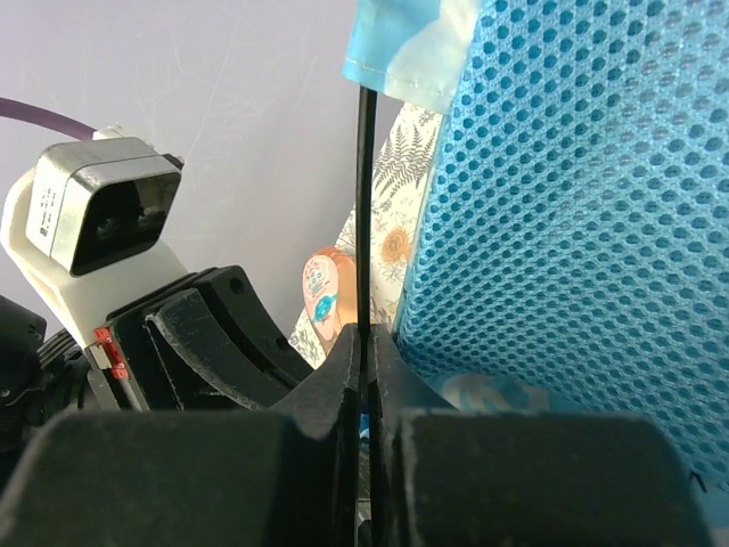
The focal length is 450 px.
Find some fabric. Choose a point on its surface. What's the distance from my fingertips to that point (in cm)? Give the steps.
Where the fingertips would meet: at (363, 336), depth ~ 14.9 cm
Fabric: at (408, 45), depth ~ 10.3 cm
Ahead = object depth - fingertip depth = 10.3 - 14.9 = -4.6 cm
Right of the fingertips ~ 1.1 cm
Down from the fingertips ~ -7.4 cm
Distance = sqrt(ahead**2 + right**2 + down**2) = sqrt((-4.6)**2 + 1.1**2 + (-7.4)**2) = 8.8 cm
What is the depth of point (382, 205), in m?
0.574
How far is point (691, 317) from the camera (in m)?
0.106
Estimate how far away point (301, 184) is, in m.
0.629
